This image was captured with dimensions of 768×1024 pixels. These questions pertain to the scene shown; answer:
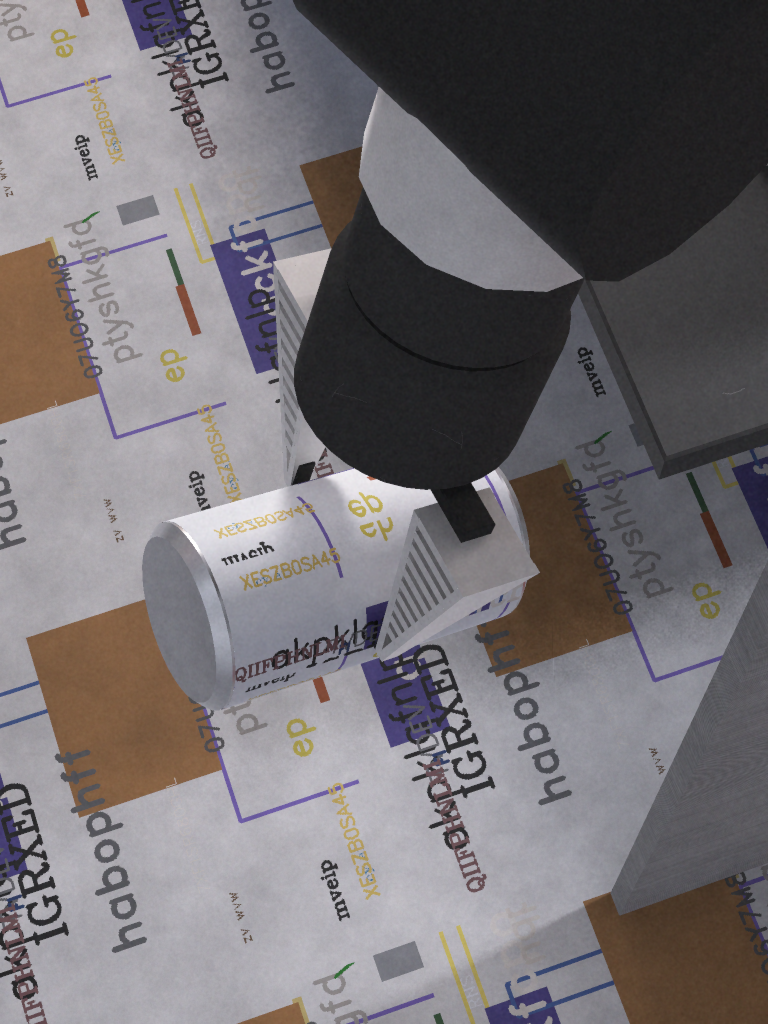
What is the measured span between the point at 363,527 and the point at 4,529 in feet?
3.90

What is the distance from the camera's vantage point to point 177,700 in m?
1.76

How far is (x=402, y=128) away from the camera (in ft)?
1.67

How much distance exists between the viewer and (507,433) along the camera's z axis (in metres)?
0.59

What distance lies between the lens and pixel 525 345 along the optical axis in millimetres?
560

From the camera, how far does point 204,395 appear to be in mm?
1867

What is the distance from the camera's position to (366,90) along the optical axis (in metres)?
1.99

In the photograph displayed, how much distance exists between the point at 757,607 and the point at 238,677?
41.6 cm

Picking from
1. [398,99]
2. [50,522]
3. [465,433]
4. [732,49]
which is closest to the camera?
[732,49]

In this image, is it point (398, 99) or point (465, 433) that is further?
point (465, 433)

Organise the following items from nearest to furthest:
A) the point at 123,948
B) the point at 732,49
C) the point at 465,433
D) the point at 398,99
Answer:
the point at 732,49 → the point at 398,99 → the point at 465,433 → the point at 123,948

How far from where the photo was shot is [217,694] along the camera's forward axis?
668 millimetres

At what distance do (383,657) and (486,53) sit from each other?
274mm

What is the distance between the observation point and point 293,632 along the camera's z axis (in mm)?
664

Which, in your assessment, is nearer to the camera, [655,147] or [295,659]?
[655,147]

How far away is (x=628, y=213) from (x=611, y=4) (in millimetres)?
53

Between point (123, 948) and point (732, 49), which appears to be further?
point (123, 948)

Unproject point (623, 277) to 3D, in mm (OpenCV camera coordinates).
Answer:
(60, -58, 506)

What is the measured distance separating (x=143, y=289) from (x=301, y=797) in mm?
513

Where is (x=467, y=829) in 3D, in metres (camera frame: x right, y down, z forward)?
(0.070, 0.268, 1.712)

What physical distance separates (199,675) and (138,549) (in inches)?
45.11

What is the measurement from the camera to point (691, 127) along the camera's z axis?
1.509ft

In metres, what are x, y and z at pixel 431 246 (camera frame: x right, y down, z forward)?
(0.012, -0.068, 0.521)
